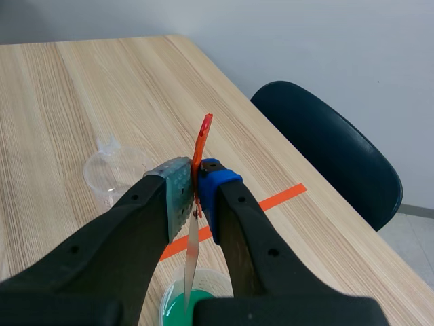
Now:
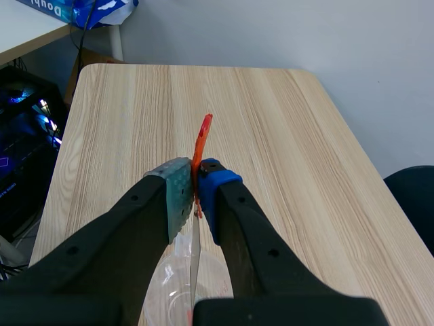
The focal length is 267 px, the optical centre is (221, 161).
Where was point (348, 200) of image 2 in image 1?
[227, 117]
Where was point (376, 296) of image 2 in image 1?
[253, 166]
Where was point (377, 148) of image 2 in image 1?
[251, 90]
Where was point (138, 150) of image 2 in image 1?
[47, 110]
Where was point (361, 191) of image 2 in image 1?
[235, 110]
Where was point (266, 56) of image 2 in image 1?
[145, 27]
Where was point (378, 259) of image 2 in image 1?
[252, 146]
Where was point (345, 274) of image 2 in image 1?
[231, 159]
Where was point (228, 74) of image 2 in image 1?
[114, 44]
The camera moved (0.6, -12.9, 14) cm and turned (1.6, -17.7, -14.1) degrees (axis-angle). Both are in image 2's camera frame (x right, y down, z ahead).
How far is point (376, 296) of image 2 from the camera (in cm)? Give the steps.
Match in image 1: (253, 166)
Lens distortion: small
Without the rotation = (253, 166) rotated by (-1.6, 17.7, 14.1) degrees = (339, 193)
Disparity in y = 193 - 296 = -103 px
Pixels from centre = 193 - 161 = 32 px
Depth = (focal length × move down - pixels from centre × move ahead) / disparity = (267 × (-12.9) - 32 × 14) / (-103) = (-3444.3 - 448) / (-103) = -3892.3 / (-103) = 37.8 cm
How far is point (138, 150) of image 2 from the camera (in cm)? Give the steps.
Match in image 1: (47, 110)
Lens distortion: small
Without the rotation = (47, 110) rotated by (-1.6, 17.7, 14.1) degrees = (161, 97)
Disparity in y = 97 - 150 = -53 px
Pixels from centre = 97 - 161 = -64 px
Depth = (focal length × move down - pixels from centre × move ahead) / disparity = (267 × (-12.9) - (-64) × 14) / (-53) = (-3444.3 - (-896)) / (-53) = -2548.3 / (-53) = 48.1 cm
